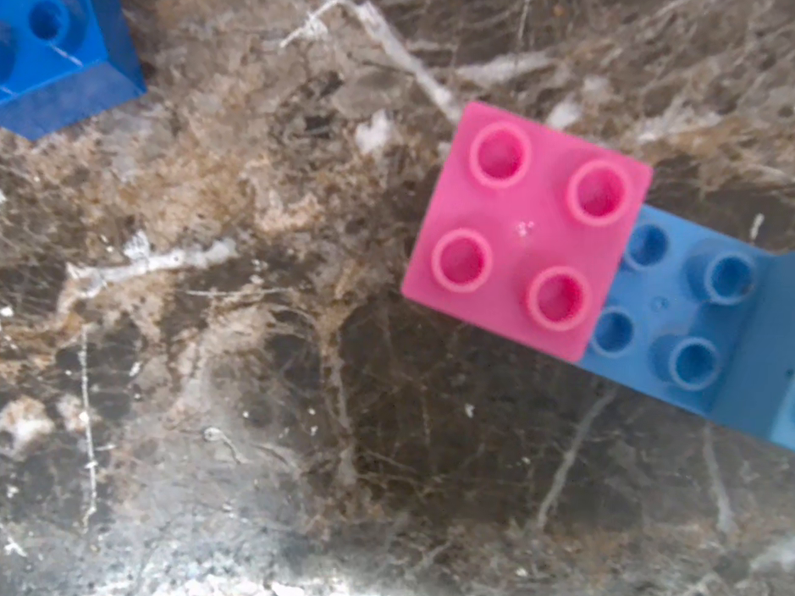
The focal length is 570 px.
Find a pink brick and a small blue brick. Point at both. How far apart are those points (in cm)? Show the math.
Pink brick: pixel (532, 207), depth ~ 9.3 cm
Small blue brick: pixel (680, 303), depth ~ 11.1 cm
Offset in the image plane ~ 3.7 cm
Depth offset = 11.1 - 9.3 = 1.8 cm
Distance = sqrt(offset in the image plane**2 + depth offset**2) = sqrt(3.7**2 + 1.8**2) = 4.1 cm
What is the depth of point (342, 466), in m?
0.138
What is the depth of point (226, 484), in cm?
14.1
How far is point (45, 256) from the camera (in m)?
0.140
